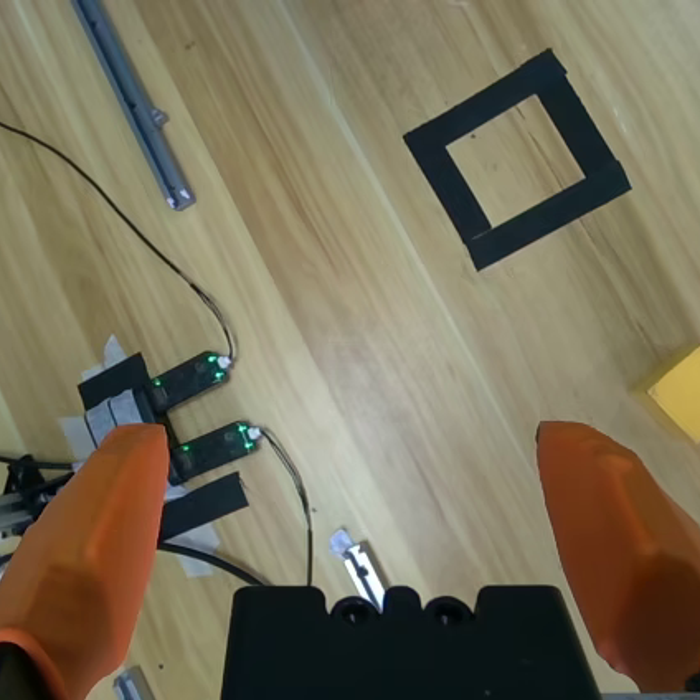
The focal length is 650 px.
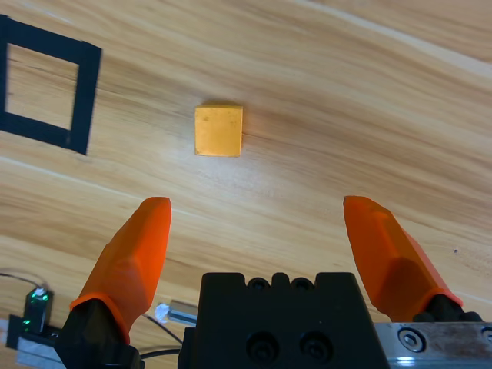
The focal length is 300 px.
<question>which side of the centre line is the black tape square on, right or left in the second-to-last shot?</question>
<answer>right</answer>
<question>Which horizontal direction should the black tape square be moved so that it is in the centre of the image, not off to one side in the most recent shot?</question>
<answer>right</answer>
